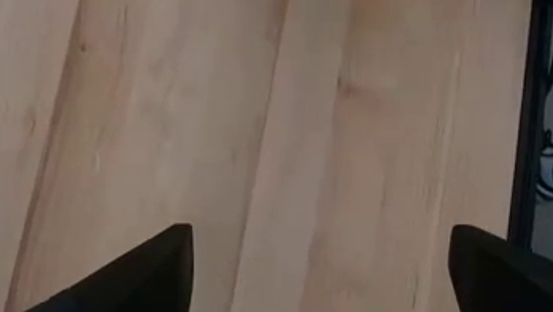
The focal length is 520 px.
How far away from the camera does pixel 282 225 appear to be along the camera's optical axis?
355 mm

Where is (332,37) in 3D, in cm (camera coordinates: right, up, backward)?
(4.1, 8.7, -37.7)

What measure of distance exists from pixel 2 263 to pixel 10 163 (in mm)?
62

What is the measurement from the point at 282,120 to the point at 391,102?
8.4 centimetres

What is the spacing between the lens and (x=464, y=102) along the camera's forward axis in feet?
1.289

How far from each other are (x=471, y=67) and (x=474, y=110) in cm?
3.4

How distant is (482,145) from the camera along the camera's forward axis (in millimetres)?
392

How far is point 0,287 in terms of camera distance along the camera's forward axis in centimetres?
31.6

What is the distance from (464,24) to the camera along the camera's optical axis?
1.314ft

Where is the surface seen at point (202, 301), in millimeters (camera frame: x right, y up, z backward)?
(-49, -96, -339)

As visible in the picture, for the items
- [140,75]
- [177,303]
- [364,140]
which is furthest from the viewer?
[364,140]

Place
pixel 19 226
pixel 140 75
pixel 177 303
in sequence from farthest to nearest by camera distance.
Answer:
pixel 140 75 → pixel 19 226 → pixel 177 303

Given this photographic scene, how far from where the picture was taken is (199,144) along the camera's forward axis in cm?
35.0

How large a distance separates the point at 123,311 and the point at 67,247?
28.2 centimetres

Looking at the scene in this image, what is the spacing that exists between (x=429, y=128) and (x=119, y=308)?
346 mm

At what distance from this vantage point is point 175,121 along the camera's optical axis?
0.349 m

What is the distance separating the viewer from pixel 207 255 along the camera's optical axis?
0.343 meters

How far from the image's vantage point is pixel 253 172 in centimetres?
35.5

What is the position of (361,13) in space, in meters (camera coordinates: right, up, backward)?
(0.063, 0.106, -0.384)

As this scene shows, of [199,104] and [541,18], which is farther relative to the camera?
[541,18]

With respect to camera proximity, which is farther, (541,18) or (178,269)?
(541,18)

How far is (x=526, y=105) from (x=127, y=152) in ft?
0.998

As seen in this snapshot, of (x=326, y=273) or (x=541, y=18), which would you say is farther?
(x=541, y=18)
